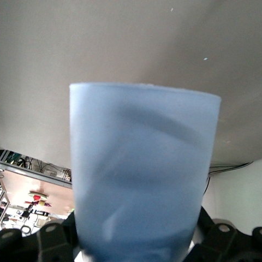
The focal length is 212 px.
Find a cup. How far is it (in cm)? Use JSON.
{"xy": [142, 174], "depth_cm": 8.5}
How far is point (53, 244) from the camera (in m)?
0.10
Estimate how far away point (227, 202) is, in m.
1.05
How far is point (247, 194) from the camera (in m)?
0.96
